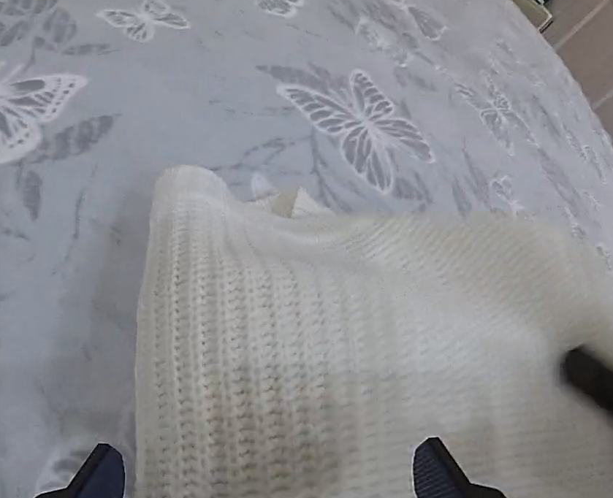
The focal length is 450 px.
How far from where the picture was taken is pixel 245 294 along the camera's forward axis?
0.159 metres

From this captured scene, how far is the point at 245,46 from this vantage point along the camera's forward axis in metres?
0.322

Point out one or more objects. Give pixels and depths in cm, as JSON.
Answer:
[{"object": "cream knitted sweater", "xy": [340, 432], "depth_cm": 14.5}]

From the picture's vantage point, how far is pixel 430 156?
0.361 metres

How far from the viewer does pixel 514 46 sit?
753mm

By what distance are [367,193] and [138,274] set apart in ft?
0.530

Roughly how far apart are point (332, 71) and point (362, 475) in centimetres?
31.5

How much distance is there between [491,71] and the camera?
575 mm

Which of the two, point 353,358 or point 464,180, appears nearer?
point 353,358

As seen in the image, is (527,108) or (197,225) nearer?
(197,225)

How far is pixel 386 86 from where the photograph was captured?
1.268 ft

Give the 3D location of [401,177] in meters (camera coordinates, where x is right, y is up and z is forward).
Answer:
(0.070, 0.054, 0.324)

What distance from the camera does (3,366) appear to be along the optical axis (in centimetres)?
14.7

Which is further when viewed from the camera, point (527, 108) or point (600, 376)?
point (527, 108)

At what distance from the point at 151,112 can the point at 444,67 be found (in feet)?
1.230

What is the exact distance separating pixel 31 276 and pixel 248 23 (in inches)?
10.81

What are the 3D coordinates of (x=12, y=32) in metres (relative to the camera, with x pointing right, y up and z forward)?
(-0.192, 0.159, 0.233)

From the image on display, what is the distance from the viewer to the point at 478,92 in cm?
50.2
